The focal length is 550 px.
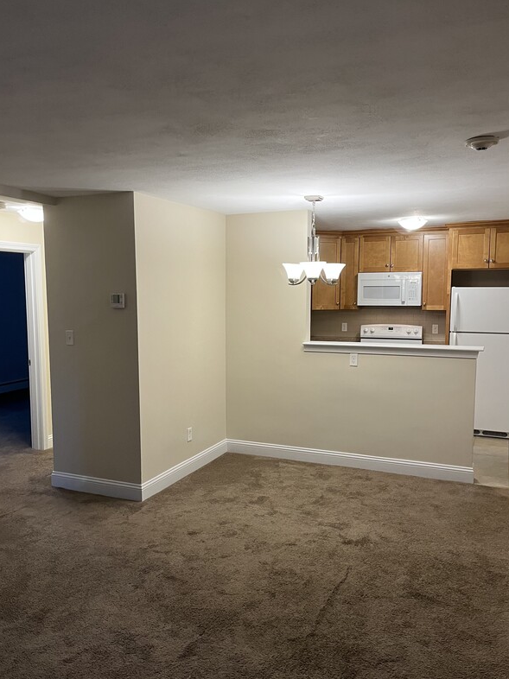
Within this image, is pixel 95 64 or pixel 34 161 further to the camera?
pixel 34 161

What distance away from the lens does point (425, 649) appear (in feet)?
7.94

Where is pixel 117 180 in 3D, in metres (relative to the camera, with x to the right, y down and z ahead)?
(-0.88, -1.02, 3.53)

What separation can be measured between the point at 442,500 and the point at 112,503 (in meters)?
2.48

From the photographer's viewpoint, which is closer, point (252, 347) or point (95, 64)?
point (95, 64)

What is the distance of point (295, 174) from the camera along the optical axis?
334 cm

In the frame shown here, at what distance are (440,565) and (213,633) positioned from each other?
4.65ft

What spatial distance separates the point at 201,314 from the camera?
489 cm

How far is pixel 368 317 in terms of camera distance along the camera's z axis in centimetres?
694

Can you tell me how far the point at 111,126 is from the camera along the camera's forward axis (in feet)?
7.72

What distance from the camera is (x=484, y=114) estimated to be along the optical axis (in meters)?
2.23

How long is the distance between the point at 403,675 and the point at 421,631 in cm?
35

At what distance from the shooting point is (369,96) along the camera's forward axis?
79.6 inches

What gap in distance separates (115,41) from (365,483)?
3.81m

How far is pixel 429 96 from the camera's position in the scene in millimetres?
2029

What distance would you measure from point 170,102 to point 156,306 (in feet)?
7.57

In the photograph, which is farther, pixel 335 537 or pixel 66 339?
pixel 66 339

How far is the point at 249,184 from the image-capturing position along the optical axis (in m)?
3.65

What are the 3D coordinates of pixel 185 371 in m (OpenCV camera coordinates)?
(-0.59, 0.27, 4.65)

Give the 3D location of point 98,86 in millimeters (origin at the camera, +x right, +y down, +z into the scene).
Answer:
(-536, -871, 1899)

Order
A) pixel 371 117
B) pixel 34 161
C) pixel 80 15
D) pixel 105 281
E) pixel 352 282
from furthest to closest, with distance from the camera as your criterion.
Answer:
pixel 352 282 → pixel 105 281 → pixel 34 161 → pixel 371 117 → pixel 80 15

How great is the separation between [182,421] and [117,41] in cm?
345

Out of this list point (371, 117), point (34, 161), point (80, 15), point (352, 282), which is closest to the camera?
point (80, 15)
